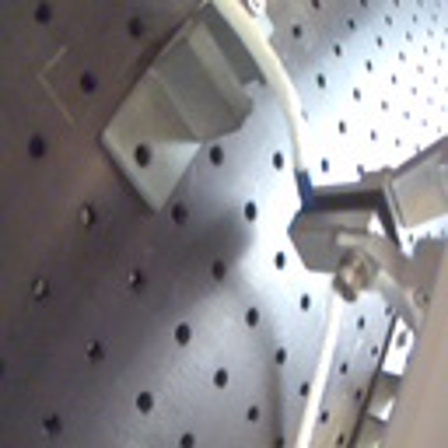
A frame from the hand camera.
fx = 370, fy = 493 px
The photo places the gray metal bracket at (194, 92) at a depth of 0.119 meters.
